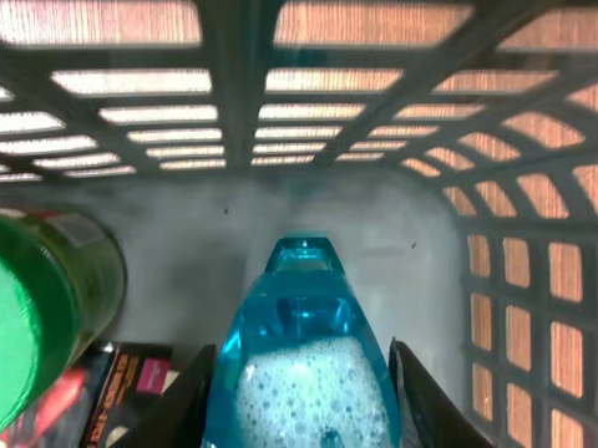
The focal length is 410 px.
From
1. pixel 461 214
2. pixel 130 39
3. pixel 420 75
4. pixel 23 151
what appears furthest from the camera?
pixel 461 214

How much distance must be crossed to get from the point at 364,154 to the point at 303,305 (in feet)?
0.33

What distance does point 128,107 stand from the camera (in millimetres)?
88

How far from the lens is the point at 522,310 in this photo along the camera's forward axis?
16.0cm

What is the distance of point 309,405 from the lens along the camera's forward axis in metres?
0.07

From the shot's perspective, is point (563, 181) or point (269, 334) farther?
point (563, 181)

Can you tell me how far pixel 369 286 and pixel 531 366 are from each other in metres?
0.08

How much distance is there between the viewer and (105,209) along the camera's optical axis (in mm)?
181

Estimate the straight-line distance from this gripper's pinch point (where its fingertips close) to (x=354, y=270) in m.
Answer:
0.11

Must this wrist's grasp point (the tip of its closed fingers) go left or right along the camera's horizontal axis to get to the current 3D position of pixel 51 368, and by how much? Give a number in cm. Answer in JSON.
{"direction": "left", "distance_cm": 7.1}

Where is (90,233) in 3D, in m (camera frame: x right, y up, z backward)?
(-0.084, -0.004, -0.163)

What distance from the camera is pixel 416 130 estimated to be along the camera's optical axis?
0.12 m

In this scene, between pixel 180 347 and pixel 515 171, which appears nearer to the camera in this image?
pixel 515 171

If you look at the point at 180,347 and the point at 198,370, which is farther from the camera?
the point at 180,347

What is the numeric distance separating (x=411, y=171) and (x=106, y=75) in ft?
0.47

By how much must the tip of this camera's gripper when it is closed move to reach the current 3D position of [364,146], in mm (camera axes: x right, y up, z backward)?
(23, 62, -52)

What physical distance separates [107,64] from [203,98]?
0.077ft

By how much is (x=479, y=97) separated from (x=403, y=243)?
0.12m

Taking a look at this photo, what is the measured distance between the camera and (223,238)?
7.51 inches

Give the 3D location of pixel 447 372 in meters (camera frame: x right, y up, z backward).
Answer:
(0.076, -0.076, -0.204)

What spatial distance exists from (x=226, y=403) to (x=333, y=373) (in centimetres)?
1.9

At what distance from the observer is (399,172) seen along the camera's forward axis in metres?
0.19

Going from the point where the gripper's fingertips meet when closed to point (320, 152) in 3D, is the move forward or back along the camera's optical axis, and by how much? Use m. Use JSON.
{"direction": "forward", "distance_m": 0.059}

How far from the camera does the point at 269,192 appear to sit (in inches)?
7.52

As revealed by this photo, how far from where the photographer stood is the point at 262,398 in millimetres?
68

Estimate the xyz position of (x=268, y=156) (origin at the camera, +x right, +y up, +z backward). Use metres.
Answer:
(-0.012, 0.026, -0.156)

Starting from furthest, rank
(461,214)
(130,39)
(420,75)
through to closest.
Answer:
(461,214) > (420,75) > (130,39)
